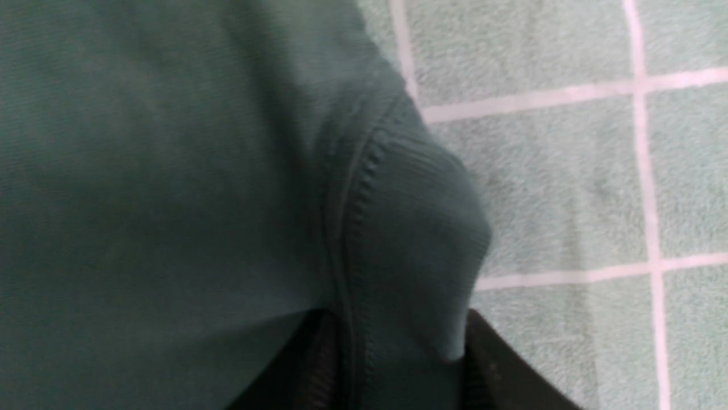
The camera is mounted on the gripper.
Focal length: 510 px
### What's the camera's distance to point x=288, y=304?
From the viewpoint of this photo, point x=288, y=304 is 11.0 centimetres away.

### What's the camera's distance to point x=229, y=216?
From the viewpoint of this photo, point x=229, y=216 is 10.5 centimetres away.

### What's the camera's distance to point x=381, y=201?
From the viewpoint of this photo, point x=381, y=201 is 9.6 centimetres away.

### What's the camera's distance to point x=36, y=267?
From the viewpoint of this photo, point x=36, y=267 is 10.6 centimetres away.

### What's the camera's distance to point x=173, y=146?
From the viewpoint of this photo, point x=173, y=146 is 10.2 centimetres away.

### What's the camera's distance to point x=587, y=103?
From the viewpoint of this photo, point x=587, y=103 is 10.7 centimetres away.

